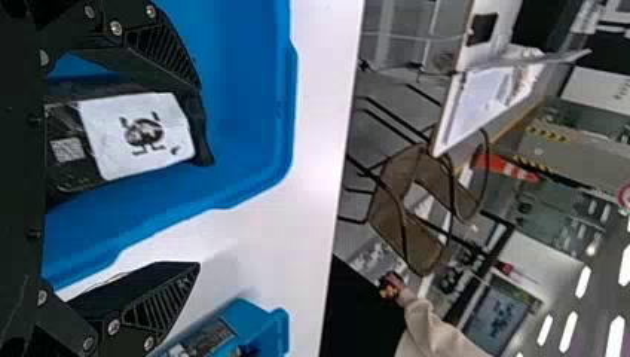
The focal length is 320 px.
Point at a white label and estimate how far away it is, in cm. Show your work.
Location: (137, 124)
Edge pixels: (128, 96), (146, 170)
Size in pixels = √((146 − 128)² + (170 − 96)²) = 76 px
Actual size ≈ 5.3 cm
Depth = focal length × actual size ÷ size in pixels = 320 × 5.3 ÷ 76 = 22.3 cm
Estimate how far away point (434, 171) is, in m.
2.002
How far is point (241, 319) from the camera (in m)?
0.426
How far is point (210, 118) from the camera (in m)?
0.307
